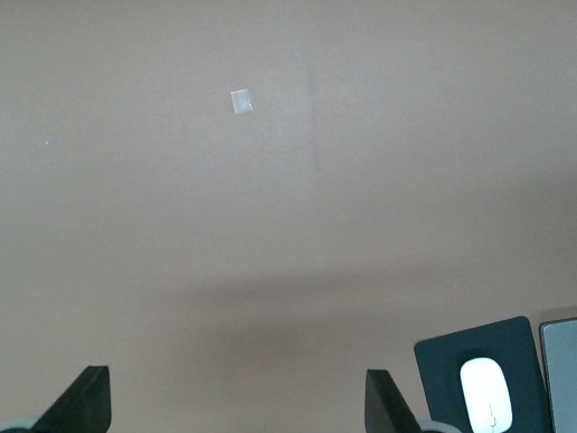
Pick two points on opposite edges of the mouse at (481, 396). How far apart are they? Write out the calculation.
Actual size ≈ 5.8 cm
Edge pixels: (465, 400), (508, 391)
Size in the image = √((508 − 465)² + (400 − 391)²) = 44 px
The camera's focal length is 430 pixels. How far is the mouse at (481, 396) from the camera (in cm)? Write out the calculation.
Depth = focal length × actual size / size in the image = 430 × 5.8 / 44 = 56.7 cm
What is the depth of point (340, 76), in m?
0.58
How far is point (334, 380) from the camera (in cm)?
61.7
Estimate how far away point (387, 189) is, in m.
0.59
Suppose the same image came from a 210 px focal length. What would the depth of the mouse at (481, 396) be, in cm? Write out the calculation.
Depth = focal length × actual size / size in the image = 210 × 5.8 / 44 = 27.7 cm
